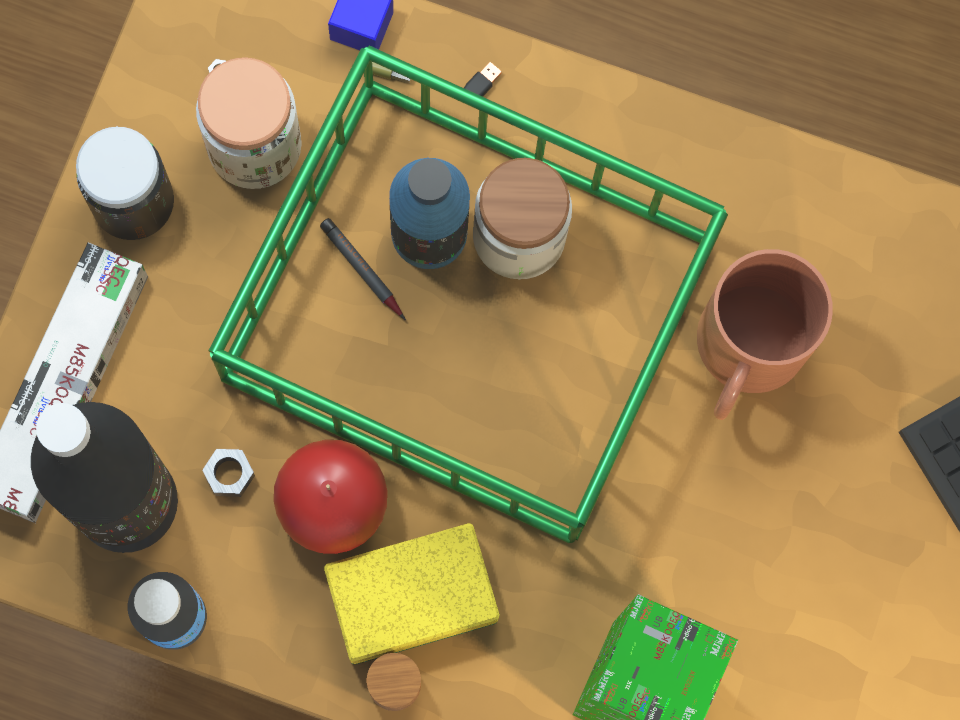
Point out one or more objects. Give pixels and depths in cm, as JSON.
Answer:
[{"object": "cylinder", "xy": [394, 681], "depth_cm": 158.5}, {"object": "sponge", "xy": [412, 593], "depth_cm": 160.7}]

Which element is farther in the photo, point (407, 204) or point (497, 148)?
point (497, 148)

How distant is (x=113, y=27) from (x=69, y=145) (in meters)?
0.151

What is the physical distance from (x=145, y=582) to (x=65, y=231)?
0.308m

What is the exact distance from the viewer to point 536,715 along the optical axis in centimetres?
162.5

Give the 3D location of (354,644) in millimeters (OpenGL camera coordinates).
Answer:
(-89, -202, -1599)

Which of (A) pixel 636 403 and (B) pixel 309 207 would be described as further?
(B) pixel 309 207

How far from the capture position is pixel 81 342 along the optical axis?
1.635 meters

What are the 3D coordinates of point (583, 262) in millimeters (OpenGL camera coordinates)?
(78, 73, -1696)

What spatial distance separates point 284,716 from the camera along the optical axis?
8.120 ft

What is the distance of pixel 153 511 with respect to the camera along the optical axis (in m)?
1.555

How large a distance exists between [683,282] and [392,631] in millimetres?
323

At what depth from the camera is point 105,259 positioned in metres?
1.648

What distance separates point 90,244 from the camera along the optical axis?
64.96 inches

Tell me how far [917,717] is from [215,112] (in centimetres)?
66.6

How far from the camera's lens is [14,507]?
1609 millimetres

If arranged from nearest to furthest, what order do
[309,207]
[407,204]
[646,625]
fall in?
[646,625] < [407,204] < [309,207]

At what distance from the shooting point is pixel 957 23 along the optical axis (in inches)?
104.81
